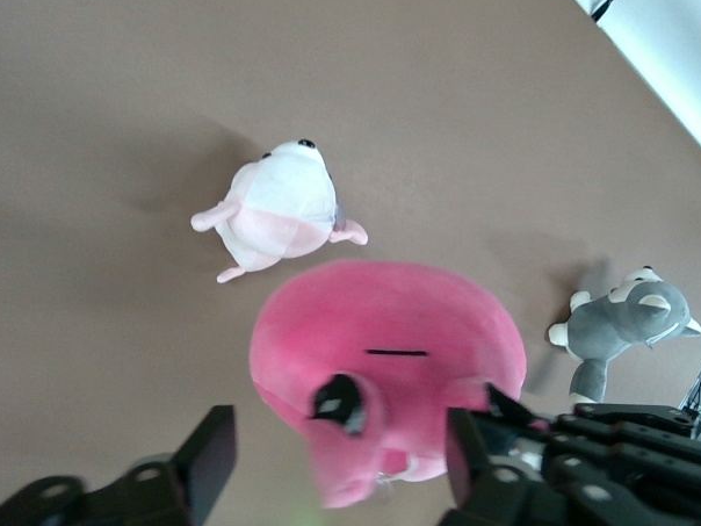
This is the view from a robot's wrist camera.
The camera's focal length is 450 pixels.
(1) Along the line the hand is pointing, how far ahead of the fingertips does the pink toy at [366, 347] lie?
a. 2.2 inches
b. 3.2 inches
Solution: a. 2.2 inches
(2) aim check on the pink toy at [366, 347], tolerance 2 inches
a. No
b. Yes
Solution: b. Yes
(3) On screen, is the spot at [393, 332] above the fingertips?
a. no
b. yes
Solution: b. yes
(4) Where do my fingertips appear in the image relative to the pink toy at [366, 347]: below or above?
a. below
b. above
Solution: a. below
